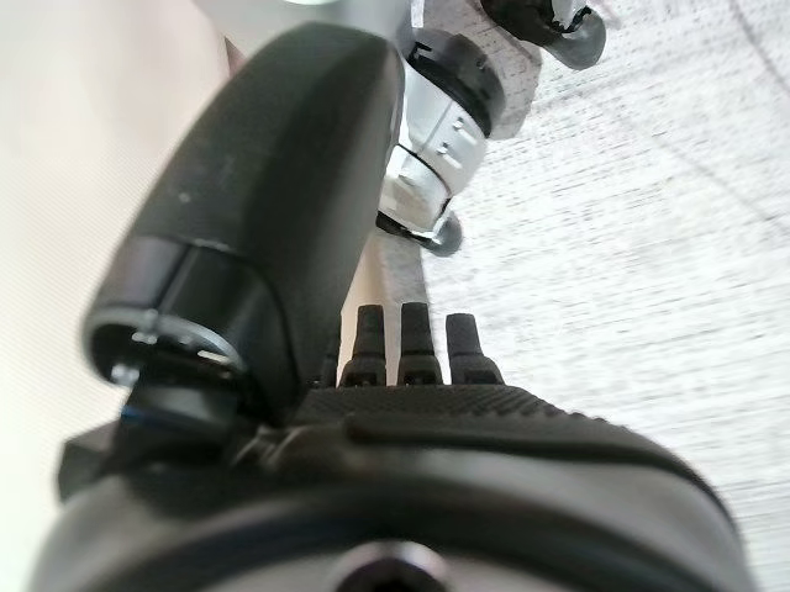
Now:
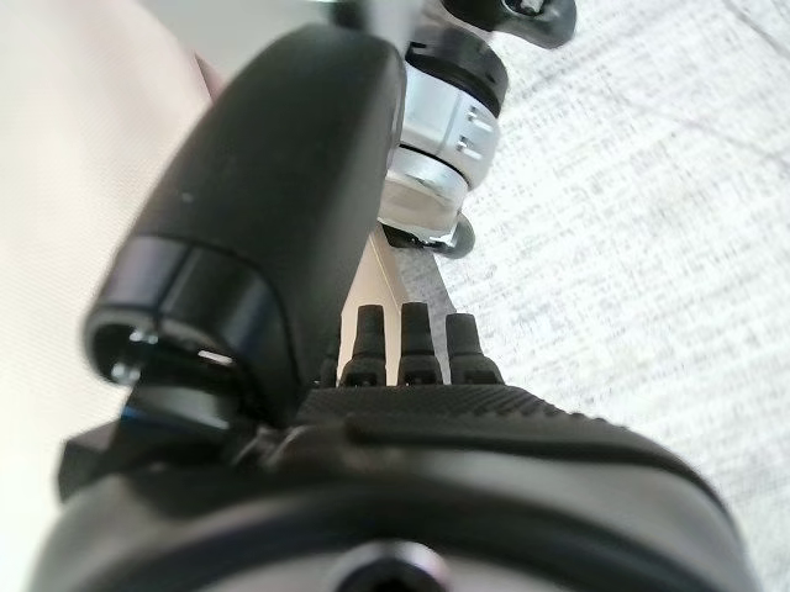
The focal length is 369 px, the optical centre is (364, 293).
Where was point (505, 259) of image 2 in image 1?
[487, 266]
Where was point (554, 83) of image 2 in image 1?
[570, 105]
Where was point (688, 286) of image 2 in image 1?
[650, 325]
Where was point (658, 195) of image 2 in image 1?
[642, 234]
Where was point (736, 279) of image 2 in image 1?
[696, 328]
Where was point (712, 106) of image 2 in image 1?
[713, 159]
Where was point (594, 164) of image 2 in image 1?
[589, 192]
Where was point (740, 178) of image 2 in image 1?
[722, 233]
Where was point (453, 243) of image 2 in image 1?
[440, 240]
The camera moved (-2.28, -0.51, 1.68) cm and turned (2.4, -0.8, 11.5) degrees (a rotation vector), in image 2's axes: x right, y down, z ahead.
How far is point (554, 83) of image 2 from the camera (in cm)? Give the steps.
Match in image 1: (570, 105)
Lens distortion: small
With the camera's turn undone = (570, 105) rotated by (-2.4, 0.8, -11.5) degrees = (532, 86)
Parallax in x = 532 − 554 = -22 px
Pixels from centre = 532 − 364 = 168 px
Depth = (focal length × move right − pixels from centre × move ahead) / parallax = (369 × (-2.28) − 168 × 1.68) / (-22) = (-841.32 − 282.24) / (-22) = -1123.56 / (-22) = 51.1 cm
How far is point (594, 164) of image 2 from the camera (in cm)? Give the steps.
Match in image 1: (589, 192)
Lens distortion: small
With the camera's turn undone = (589, 192) rotated by (-2.4, 0.8, -11.5) degrees = (570, 165)
Parallax in x = 570 − 594 = -24 px
Pixels from centre = 570 − 364 = 206 px
Depth = (focal length × move right − pixels from centre × move ahead) / parallax = (369 × (-2.28) − 206 × 1.68) / (-24) = (-841.32 − 346.08) / (-24) = -1187.4 / (-24) = 49.5 cm
